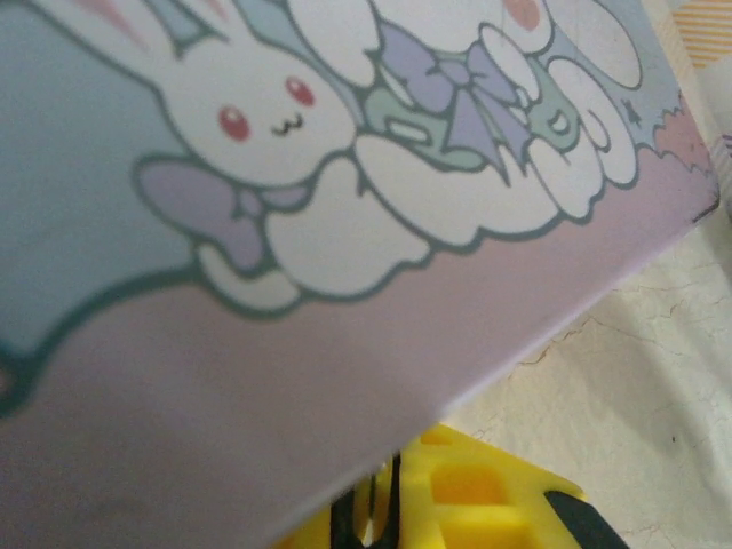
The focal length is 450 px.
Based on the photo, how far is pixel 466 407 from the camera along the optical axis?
5.33 inches

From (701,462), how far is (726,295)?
163 mm

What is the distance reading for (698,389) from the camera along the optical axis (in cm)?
24.1

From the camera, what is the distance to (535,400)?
0.511ft

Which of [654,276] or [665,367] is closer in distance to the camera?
[665,367]

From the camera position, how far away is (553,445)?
154mm

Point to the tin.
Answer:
(286, 229)

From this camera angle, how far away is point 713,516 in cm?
20.7

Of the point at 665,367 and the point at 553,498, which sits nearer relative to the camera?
the point at 553,498

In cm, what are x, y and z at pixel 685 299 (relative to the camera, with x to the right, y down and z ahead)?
(19.9, 1.4, 27.1)

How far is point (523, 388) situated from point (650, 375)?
10.2cm

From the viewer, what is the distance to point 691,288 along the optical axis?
28.2cm

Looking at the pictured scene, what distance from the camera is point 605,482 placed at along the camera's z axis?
6.54 inches

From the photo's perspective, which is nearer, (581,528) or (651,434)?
(581,528)

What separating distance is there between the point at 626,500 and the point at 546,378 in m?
0.060

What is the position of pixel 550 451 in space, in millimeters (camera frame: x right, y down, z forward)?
(65, 60, 153)

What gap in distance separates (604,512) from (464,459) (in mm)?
126

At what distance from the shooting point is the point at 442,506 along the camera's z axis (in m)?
0.060
